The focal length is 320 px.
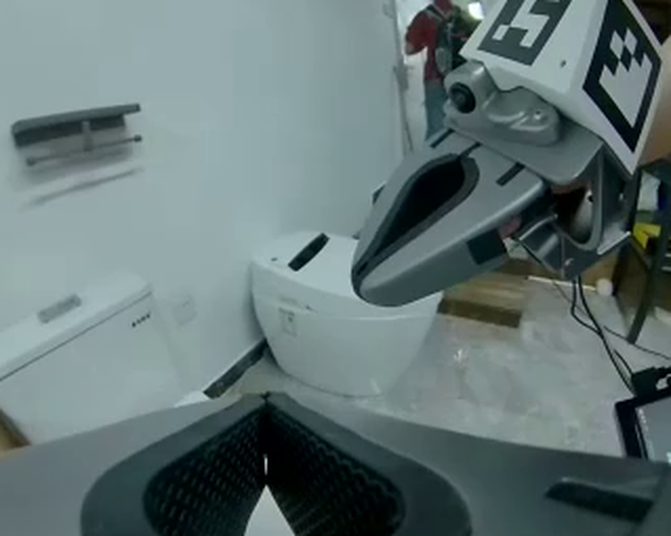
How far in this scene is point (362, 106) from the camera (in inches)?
77.86

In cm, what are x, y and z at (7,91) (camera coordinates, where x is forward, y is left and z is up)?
(38.5, 68.3, 37.1)

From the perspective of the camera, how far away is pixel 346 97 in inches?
69.15

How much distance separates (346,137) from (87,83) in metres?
1.477

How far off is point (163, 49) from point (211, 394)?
4.122 feet

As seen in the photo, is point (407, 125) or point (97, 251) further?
point (407, 125)

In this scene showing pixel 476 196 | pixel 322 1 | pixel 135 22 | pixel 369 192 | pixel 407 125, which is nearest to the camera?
pixel 476 196

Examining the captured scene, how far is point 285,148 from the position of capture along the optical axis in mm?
1312

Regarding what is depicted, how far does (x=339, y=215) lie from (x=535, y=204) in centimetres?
177.8

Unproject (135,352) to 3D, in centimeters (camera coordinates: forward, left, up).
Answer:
(56.7, 40.3, -18.5)

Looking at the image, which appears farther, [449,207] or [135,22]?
[135,22]

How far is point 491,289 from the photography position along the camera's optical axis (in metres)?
1.674

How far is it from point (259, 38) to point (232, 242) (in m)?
0.833

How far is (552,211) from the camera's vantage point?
148mm

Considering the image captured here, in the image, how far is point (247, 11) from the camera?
0.951 m

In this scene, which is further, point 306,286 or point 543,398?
point 543,398

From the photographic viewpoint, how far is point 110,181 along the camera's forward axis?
66.5 cm

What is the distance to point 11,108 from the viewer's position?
0.405m

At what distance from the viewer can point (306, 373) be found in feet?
4.125

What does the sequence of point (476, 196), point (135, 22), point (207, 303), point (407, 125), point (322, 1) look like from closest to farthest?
point (476, 196) < point (135, 22) < point (207, 303) < point (322, 1) < point (407, 125)

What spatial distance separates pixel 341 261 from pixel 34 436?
101.4cm

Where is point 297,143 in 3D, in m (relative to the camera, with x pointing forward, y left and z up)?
(1.395, 0.163, 0.576)

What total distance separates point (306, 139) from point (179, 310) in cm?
98.1
